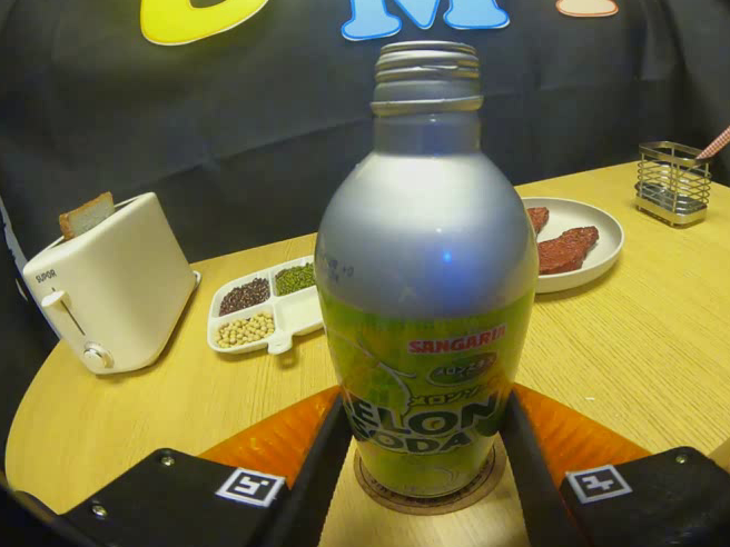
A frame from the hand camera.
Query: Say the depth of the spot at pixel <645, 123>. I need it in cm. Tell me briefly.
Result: Roughly 55.9 cm.
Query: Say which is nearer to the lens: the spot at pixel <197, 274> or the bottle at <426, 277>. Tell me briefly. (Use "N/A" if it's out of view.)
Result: The bottle at <426, 277> sits closer.
